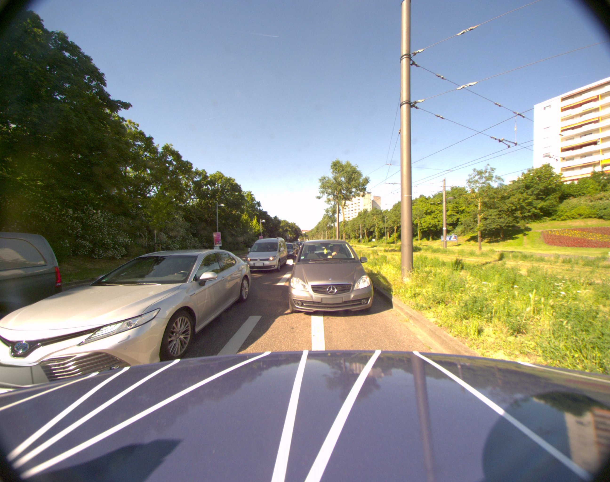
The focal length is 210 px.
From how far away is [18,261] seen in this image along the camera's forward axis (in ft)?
11.3

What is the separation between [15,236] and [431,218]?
2202 inches

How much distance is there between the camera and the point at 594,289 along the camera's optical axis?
20.0 feet

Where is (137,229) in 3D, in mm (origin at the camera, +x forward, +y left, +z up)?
(17763, 13979, 1169)

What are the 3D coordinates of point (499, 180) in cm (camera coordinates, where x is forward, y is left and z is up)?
(1794, -1614, 527)

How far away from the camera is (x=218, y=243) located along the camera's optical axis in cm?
2500

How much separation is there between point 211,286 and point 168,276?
1.61m

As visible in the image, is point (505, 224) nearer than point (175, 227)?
No

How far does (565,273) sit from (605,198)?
41.9 meters

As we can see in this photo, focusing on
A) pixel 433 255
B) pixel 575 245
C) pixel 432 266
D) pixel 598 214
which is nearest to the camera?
pixel 432 266

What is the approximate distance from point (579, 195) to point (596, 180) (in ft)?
14.6

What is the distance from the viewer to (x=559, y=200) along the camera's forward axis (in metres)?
36.4

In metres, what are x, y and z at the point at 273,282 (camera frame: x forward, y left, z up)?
(8.98, 1.37, -1.63)

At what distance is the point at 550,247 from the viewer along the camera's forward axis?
90.6 ft

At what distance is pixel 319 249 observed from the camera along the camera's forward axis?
5.61 metres

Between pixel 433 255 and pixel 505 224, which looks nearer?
pixel 433 255

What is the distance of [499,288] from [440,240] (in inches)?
1931

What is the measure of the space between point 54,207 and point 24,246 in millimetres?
14990

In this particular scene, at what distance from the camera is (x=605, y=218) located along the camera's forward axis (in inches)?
1224

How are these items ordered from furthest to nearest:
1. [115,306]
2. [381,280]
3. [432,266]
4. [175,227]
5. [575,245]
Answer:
[575,245], [175,227], [432,266], [381,280], [115,306]

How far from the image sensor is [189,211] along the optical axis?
28.0 meters

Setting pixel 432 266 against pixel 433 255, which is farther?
pixel 433 255

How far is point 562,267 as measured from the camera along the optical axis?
11227 millimetres
